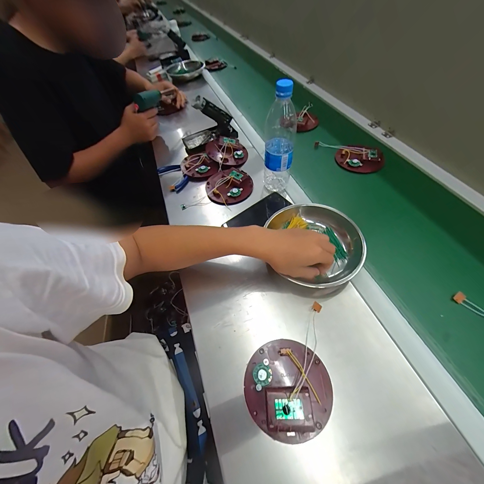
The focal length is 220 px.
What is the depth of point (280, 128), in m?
0.441
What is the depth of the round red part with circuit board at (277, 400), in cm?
30.8
